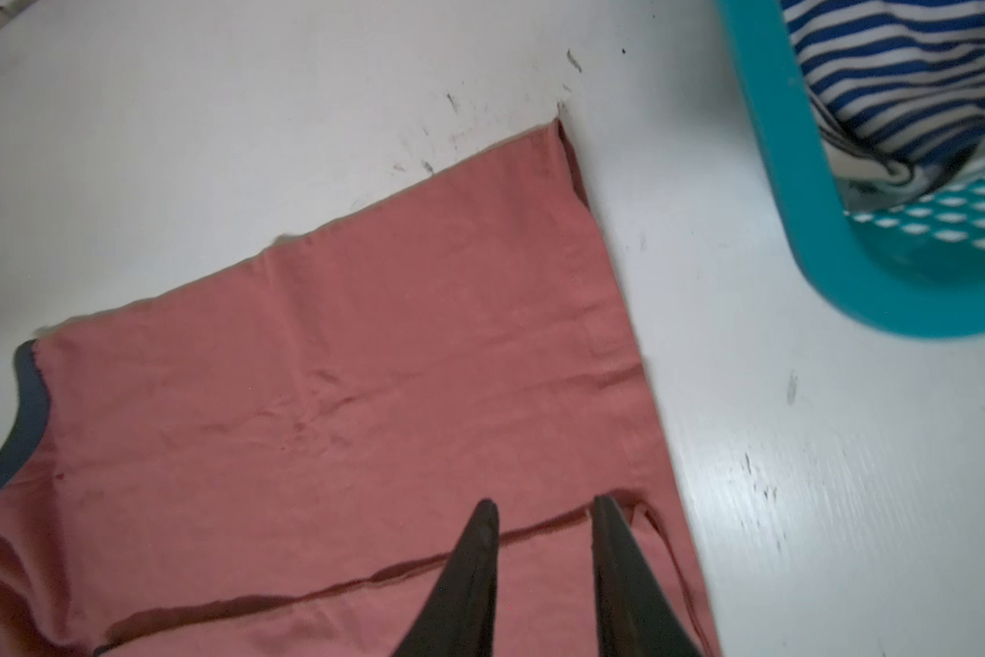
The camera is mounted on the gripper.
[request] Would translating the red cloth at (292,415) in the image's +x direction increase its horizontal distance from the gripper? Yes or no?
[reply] no
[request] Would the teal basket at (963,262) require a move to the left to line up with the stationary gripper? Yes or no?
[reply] yes
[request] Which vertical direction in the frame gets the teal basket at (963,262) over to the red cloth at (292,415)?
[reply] down
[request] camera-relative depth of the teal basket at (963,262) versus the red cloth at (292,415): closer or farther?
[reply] closer
